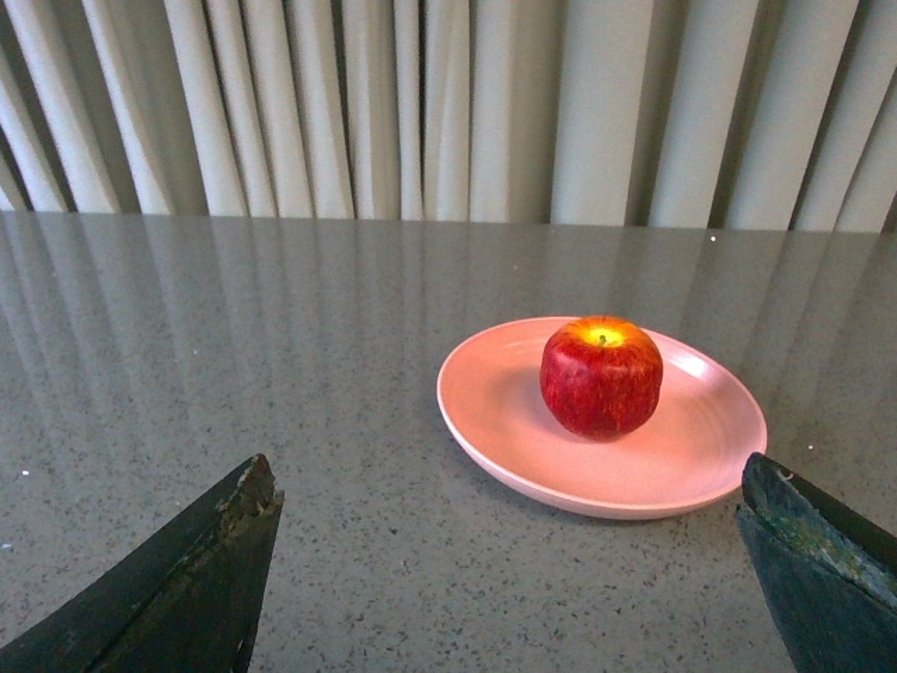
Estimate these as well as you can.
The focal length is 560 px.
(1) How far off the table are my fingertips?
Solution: about 0.150 m
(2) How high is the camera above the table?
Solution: about 0.218 m
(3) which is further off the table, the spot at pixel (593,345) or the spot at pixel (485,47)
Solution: the spot at pixel (485,47)
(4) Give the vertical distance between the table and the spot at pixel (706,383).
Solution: about 0.017 m
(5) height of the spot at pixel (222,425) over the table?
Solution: about 0.000 m
